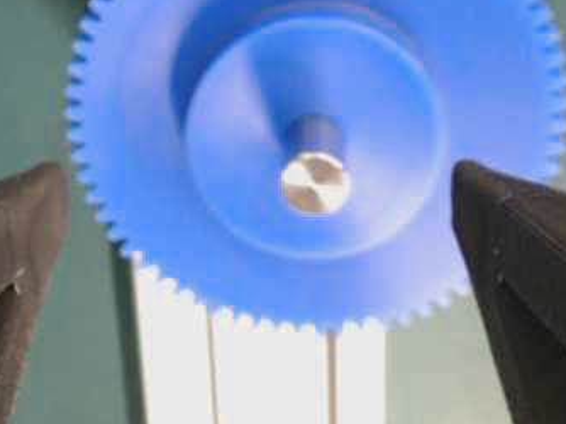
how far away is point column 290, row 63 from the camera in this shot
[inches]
I'd say 8.1 inches.
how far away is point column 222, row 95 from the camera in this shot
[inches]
I'd say 8.2 inches.
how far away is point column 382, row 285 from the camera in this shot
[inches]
I'd say 9.3 inches.
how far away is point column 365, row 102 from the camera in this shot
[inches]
I'd say 8.2 inches.
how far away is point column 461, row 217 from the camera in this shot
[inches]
I'd say 6.3 inches.
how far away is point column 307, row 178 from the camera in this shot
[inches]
I'd say 7.8 inches.
